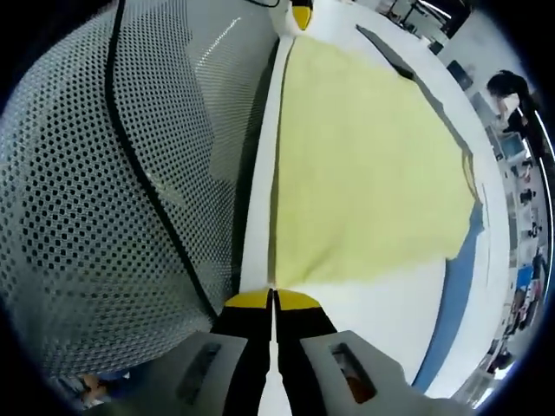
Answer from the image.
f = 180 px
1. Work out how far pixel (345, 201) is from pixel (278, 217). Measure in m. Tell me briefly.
Pixel (345, 201) and pixel (278, 217) sit about 0.061 m from each other.
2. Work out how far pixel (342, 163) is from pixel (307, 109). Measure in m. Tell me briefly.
Pixel (342, 163) and pixel (307, 109) sit about 0.069 m from each other.
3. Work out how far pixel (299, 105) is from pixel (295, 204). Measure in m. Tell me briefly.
Pixel (299, 105) and pixel (295, 204) sit about 0.110 m from each other.
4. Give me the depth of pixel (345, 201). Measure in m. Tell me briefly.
Pixel (345, 201) sits 0.152 m from the camera.
